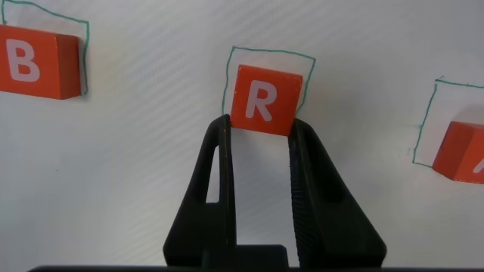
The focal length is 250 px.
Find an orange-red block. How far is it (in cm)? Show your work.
Position in the image: (459, 159)
Opposite edges: (457, 181), (464, 122)
Apparent size = √((464 − 457)² + (181 − 122)²) = 59 px
True size ≈ 3.1 cm
Distance = focal length × true size ÷ apparent size = 250 × 3.1 ÷ 59 = 13.1 cm
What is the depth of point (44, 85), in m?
0.110
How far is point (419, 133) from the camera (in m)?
0.133
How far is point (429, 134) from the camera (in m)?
0.133
